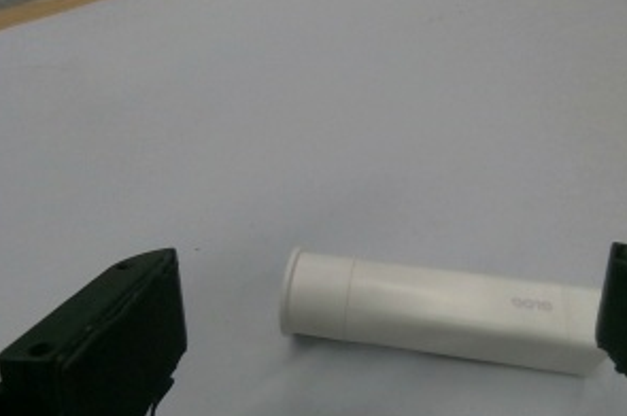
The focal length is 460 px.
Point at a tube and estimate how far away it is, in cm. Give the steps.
Pixel: (438, 310)
Edge pixels: (439, 353), (450, 271)
Apparent size = √((450 − 439)² + (353 − 271)²) = 83 px
Real size ≈ 2.4 cm
Distance from the camera = focal length × real size ÷ apparent size = 460 × 2.4 ÷ 83 = 13.3 cm
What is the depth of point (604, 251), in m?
0.158
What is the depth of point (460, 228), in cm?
16.8
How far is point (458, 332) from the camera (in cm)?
13.0
